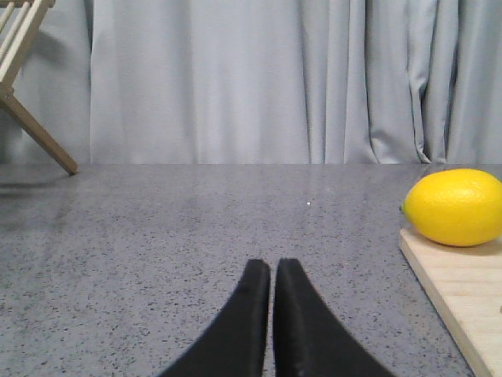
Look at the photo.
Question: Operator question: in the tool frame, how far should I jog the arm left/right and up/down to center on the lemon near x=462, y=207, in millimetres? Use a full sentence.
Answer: To center the lemon near x=462, y=207 on the tool axis, the gripper moves 153 mm right and 75 mm down.

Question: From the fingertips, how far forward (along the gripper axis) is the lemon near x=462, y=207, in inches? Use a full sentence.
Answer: Only counting the approach direction, the lemon near x=462, y=207 is forward of the fingertip plane by 8.1 in.

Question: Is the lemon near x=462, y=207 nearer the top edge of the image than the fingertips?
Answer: Yes.

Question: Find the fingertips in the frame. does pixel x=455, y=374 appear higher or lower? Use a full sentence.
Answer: Pixel x=455, y=374 is lower in the frame.

